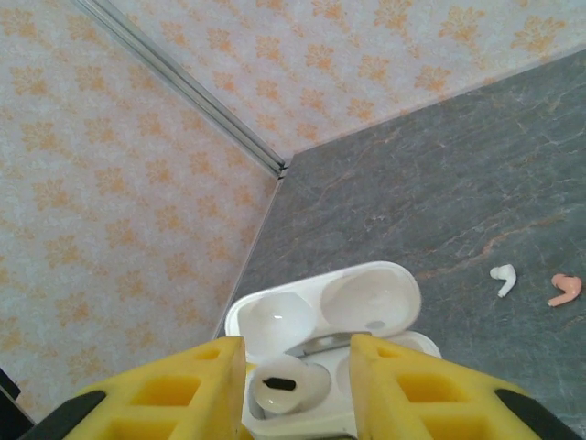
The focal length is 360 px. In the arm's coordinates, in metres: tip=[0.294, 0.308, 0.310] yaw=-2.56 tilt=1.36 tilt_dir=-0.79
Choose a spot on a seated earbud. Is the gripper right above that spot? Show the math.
Seated earbud: pixel (279, 385)
Spot straight below the gripper: (332, 369)
Gap right in the picture: about -0.013 m
Gap up in the picture: about -0.003 m
Picture right, in the arm's axes = (cos(yaw), sin(yaw)) = (cos(-2.56), sin(-2.56)) = (-0.836, -0.549)
Picture up, in the arm's axes = (-sin(yaw), cos(yaw)) = (0.549, -0.836)
Move = gap right * picture right + gap up * picture up = -0.013 * (-0.836, -0.549) + (-0.003) * (0.549, -0.836) = (0.009, 0.010) m
New position = tip + move = (0.294, 0.308) + (0.009, 0.010) = (0.303, 0.318) m
Length of the move = sqrt(0.009^2 + 0.010^2) = 0.013 m
Lined up (within 0.02 m)? 0.013 < 0.02, so yes
